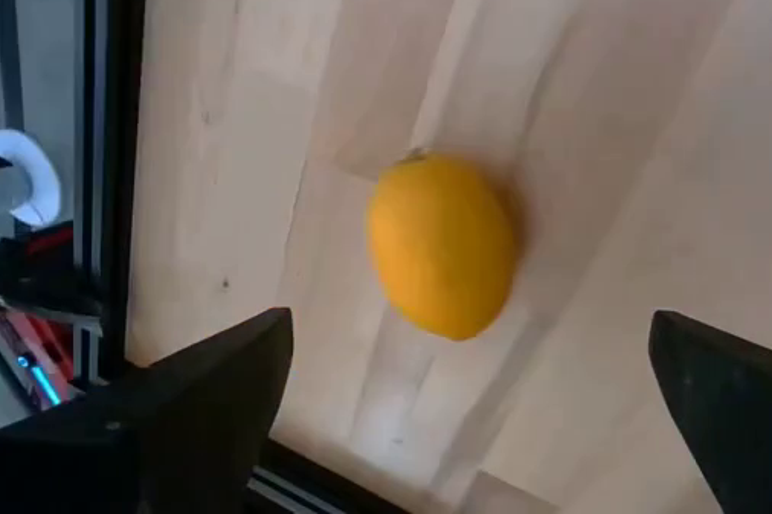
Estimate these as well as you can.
<question>Estimate how far from the lens the orange fruit at (441, 243) is.
[A] 0.055m [B] 0.102m [C] 0.189m</question>
<answer>[C] 0.189m</answer>
<question>How wide does the hand have to open to take the orange fruit at (441, 243)?
[A] 0.030m [B] 0.057m [C] 0.212m [D] 0.110m</question>
<answer>[B] 0.057m</answer>
